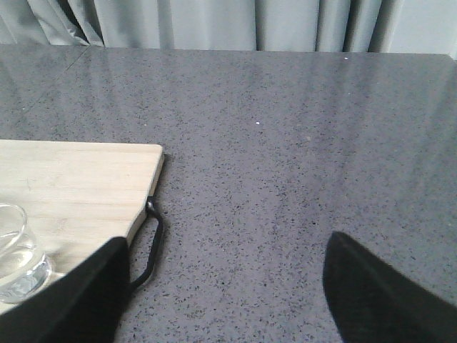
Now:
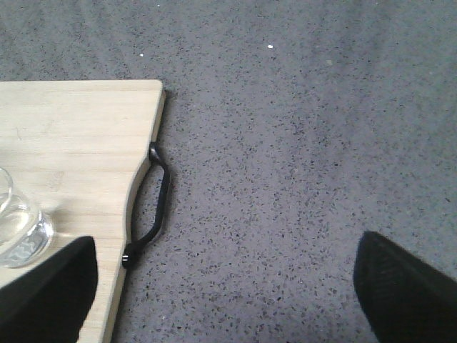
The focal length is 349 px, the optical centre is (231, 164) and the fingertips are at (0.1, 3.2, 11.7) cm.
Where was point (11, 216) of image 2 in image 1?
[16, 254]
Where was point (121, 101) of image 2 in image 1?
[125, 161]
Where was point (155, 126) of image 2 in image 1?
[153, 182]
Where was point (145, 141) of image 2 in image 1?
[143, 195]
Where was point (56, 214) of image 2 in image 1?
[56, 255]
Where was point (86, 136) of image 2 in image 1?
[90, 188]
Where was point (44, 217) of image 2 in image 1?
[45, 257]
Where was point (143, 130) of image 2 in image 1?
[142, 185]
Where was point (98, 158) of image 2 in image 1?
[100, 208]
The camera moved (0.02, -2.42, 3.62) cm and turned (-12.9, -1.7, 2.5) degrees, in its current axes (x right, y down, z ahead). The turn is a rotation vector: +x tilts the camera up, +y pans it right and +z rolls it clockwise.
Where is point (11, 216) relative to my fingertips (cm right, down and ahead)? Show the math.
Same point in image 1: (16, 254)
Lens distortion: small
With the camera's turn undone = (16, 254) rotated by (12.9, 1.7, -2.5) degrees = (39, 181)
Parallax in y = 181 - 216 = -35 px
Pixels from centre = 181 - 164 = 17 px
Depth = (focal length * move down - pixels from centre * move ahead) / parallax = (349 * (-2.42) - 17 * 3.62) / (-35) = (-844.58 - 61.54) / (-35) = -906.12 / (-35) = 25.9 cm
Right of the camera ≈ -16.1 cm
Down from the camera ≈ 3.9 cm
Offset = (right, down, depth) - fingertips = (-16.1, 3.9, 25.9) - (0.1, 3.2, 11.7) = (-16.2, 0.7, 14.2) cm
Is that point where the fingertips would close? no
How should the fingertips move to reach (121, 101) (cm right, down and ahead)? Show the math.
Same point in image 1: (125, 161)
Lens distortion: small, but the point shifts too little to triangulate reliably
Estimated depth ≈ 34.5 cm
Right of the camera = (x - centre x) * depth / focal length = (121 - 231) * 34.5 / 349 = -10.9 cm
Down from the camera = (y - centre y) * depth / focal length = (101 - 164) * 34.5 / 349 = -6.2 cm
Offset = (right, down, depth) - fingertips = (-10.9, -6.2, 34.5) - (0.1, 3.2, 11.7) = (-11.0, -9.4, 22.8) cm
Is that point where the fingertips would close? no
